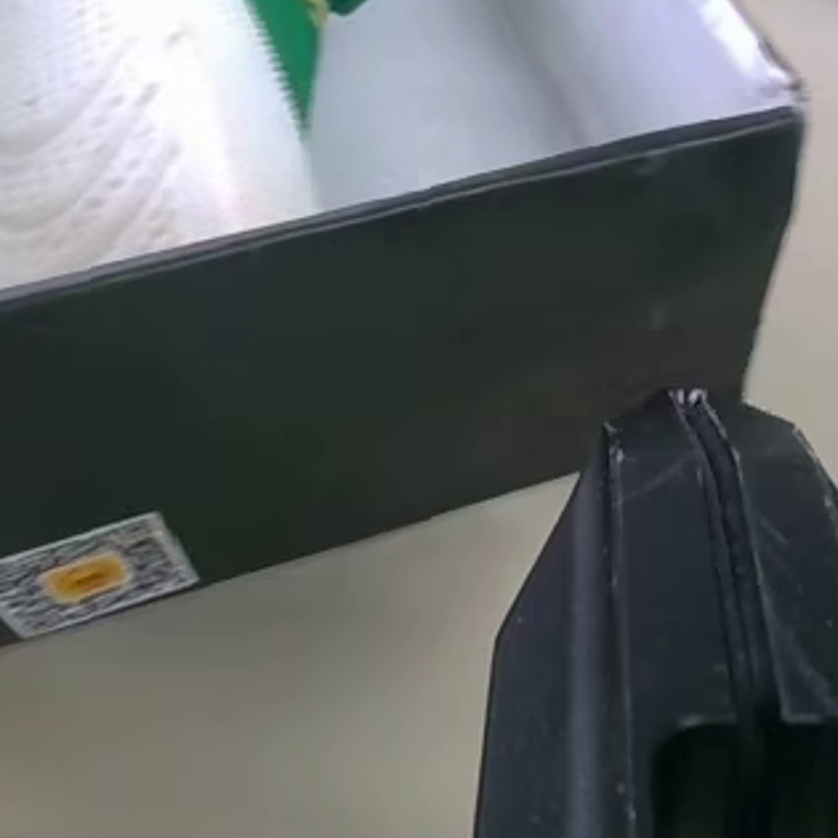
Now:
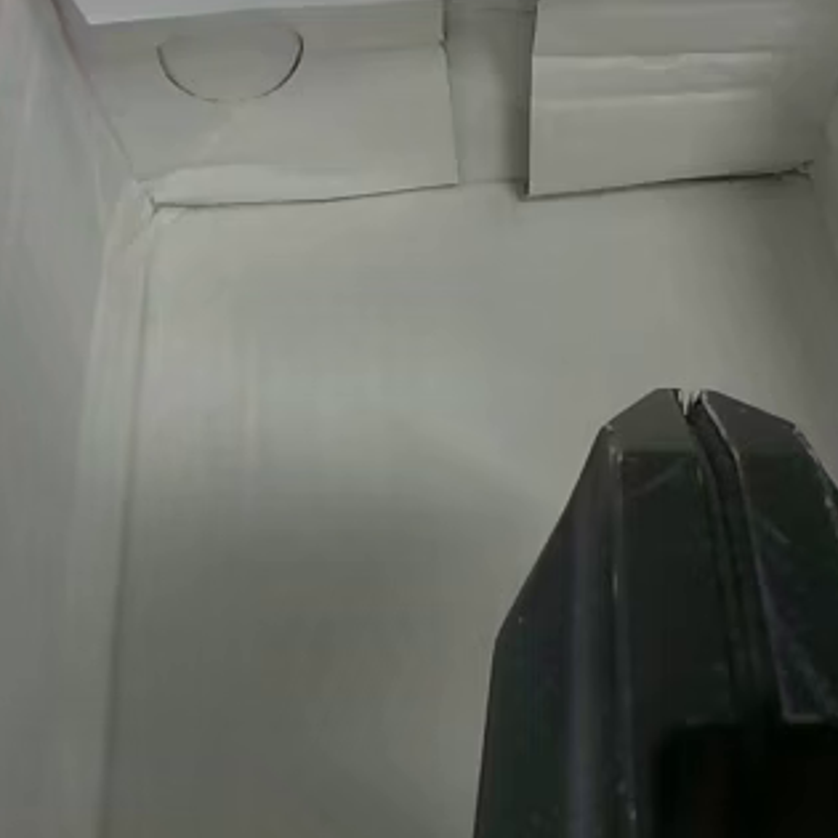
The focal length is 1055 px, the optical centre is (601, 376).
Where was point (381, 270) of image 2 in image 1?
hidden
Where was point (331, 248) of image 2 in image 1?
hidden
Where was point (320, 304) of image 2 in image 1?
hidden
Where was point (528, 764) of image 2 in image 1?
on the gripper
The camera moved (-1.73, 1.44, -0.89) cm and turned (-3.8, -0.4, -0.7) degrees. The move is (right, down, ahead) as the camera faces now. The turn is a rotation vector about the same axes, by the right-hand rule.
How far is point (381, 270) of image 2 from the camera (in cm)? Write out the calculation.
Same point in image 1: hidden, so can't triangulate
Depth by eye ~ 18.1 cm
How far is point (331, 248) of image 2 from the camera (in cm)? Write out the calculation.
Same point in image 1: hidden, so can't triangulate
Depth by eye ~ 18.2 cm
